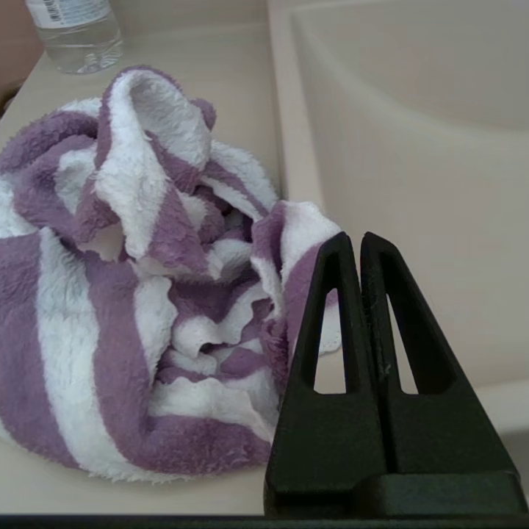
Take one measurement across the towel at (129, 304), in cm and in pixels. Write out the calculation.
Physical size: about 14.6 cm
Edges: (78, 468), (195, 99)
Size in the image = sqrt((195 - 78)^2 + (468 - 99)^2) = 387 px
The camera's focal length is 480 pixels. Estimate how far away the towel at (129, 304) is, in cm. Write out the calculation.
Depth = focal length * physical size / size in the image = 480 * 14.6 / 387 = 18.1 cm
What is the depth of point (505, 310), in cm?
28.4
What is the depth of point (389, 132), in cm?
39.2
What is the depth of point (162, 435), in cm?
16.6
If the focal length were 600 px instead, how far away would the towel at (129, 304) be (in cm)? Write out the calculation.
Depth = focal length * physical size / size in the image = 600 * 14.6 / 387 = 22.6 cm
